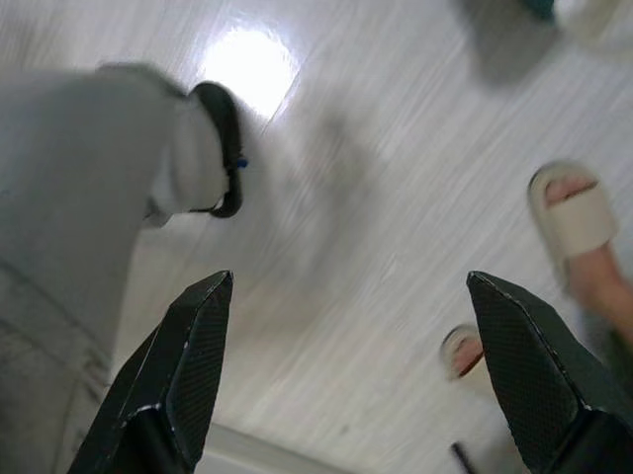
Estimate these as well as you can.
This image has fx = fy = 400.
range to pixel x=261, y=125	57 cm.
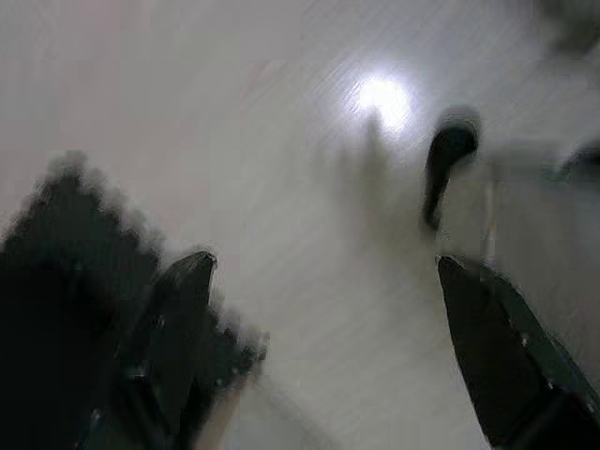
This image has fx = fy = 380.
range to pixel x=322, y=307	72 cm.
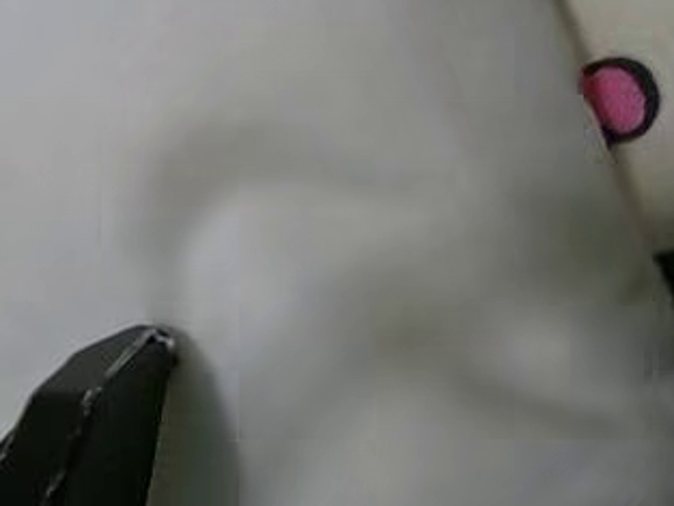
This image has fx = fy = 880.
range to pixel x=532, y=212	10 cm.
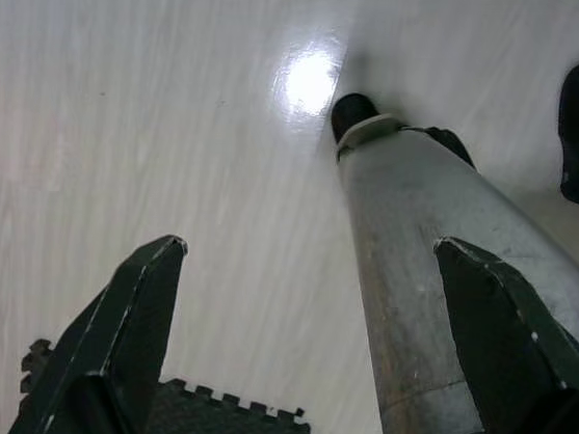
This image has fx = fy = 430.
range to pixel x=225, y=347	75 cm.
